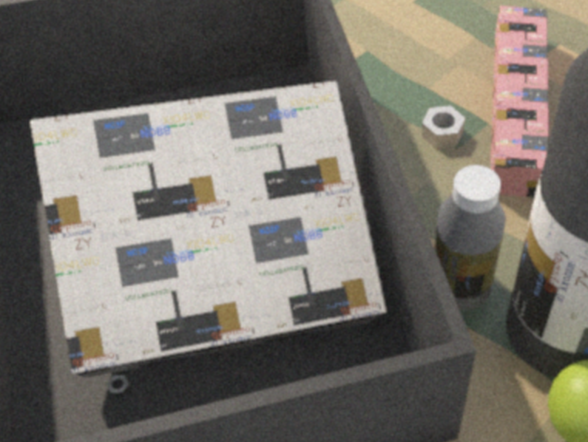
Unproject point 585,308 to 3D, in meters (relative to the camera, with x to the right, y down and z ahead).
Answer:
(0.181, 0.054, 0.516)

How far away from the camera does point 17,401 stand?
0.608 metres

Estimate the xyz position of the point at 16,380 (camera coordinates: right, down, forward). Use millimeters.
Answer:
(-196, 113, 618)

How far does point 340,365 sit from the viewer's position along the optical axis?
60.6cm

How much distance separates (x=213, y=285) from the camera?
22.09 inches

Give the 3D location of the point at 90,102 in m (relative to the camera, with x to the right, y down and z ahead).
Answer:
(-0.180, -0.104, 0.786)

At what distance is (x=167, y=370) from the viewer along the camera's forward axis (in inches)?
24.18

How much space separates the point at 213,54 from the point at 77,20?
11.8 cm

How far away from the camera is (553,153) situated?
1.523 ft

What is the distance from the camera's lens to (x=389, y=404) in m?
0.499

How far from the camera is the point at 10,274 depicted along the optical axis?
678mm

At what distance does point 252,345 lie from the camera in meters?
0.622

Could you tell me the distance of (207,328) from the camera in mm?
554
